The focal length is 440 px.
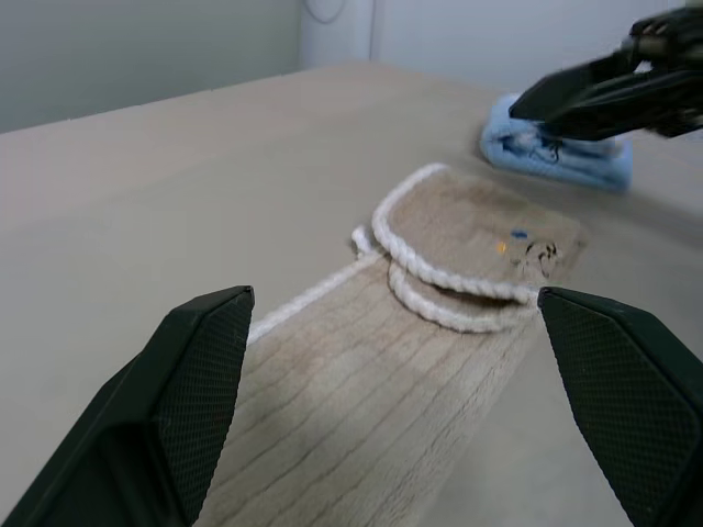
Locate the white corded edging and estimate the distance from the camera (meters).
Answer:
[426,270], 0.244 meters

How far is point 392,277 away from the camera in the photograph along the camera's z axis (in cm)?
24.9

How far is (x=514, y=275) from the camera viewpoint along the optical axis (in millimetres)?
255

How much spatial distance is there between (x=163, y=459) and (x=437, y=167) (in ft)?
1.06

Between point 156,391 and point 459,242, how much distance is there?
242mm

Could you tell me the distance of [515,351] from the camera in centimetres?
21.5

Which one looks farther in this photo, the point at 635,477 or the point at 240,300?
the point at 240,300

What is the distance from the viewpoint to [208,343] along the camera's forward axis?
7.5cm

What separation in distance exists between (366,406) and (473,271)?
0.370 ft

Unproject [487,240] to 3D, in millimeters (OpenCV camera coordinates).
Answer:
(88, -16, 281)

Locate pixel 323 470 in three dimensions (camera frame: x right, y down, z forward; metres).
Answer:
(-0.010, 0.076, 0.159)

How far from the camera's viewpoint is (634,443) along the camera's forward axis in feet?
0.23

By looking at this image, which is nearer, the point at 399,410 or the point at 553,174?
the point at 399,410

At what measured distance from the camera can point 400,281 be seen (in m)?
0.24

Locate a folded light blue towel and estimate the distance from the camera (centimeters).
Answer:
(554, 153), 37.7 centimeters

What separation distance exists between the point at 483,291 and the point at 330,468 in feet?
0.41

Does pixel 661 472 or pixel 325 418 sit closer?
pixel 661 472

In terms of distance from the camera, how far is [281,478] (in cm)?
15.5

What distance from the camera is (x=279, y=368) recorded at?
0.650 ft
